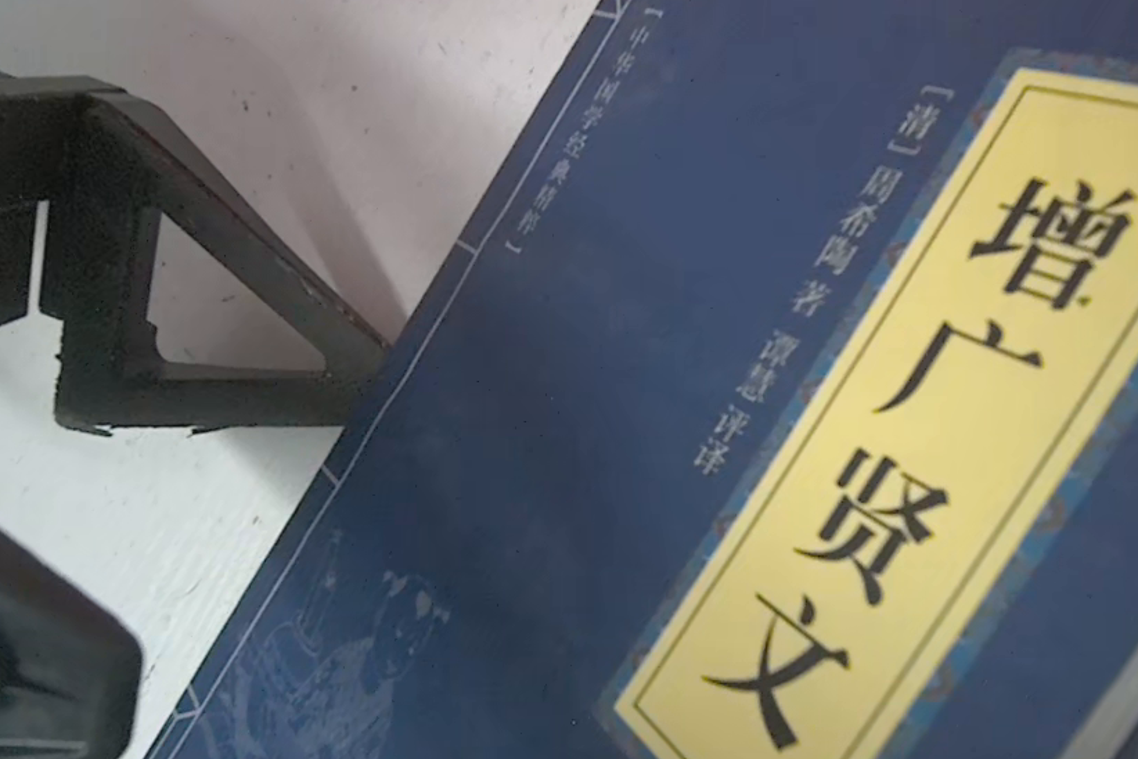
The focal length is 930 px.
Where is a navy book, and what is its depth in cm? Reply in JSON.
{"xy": [929, 281], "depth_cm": 11.1}
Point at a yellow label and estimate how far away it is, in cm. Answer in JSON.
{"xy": [1095, 189], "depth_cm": 10.2}
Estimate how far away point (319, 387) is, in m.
0.18
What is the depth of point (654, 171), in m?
0.15
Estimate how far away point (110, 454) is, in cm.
22.8
